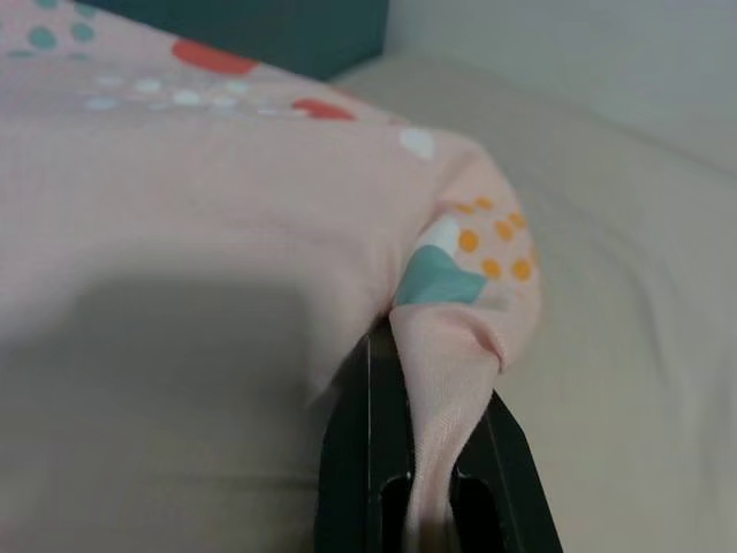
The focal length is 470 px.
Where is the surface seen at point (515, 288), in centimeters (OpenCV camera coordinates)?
(3.4, 0.4, 11.1)

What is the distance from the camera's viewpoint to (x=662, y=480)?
380 millimetres

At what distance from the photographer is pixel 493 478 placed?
62 millimetres

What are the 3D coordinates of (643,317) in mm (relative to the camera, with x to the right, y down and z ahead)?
(289, 47, 496)

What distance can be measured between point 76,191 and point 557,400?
1.353ft

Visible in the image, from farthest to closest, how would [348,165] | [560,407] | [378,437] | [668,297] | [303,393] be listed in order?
1. [668,297]
2. [560,407]
3. [348,165]
4. [303,393]
5. [378,437]

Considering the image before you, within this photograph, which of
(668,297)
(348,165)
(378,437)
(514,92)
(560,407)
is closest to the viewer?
(378,437)

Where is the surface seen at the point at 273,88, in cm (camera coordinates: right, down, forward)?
(-2.8, -5.4, 13.8)

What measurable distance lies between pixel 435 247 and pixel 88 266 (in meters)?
0.070

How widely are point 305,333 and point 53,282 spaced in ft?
0.152

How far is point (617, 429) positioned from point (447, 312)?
1.303 feet

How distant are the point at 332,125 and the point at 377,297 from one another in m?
0.047

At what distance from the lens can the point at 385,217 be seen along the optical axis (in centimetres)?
10.8

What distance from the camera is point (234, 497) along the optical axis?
0.079 m

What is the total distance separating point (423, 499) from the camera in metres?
0.063

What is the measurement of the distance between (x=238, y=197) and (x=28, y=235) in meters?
0.039

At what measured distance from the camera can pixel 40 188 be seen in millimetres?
89

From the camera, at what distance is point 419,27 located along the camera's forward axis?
34.27 inches

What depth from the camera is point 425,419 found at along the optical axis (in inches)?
2.65

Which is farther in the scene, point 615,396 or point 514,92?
point 514,92

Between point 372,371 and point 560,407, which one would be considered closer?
point 372,371

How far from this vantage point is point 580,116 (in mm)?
810

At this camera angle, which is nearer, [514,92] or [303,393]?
[303,393]
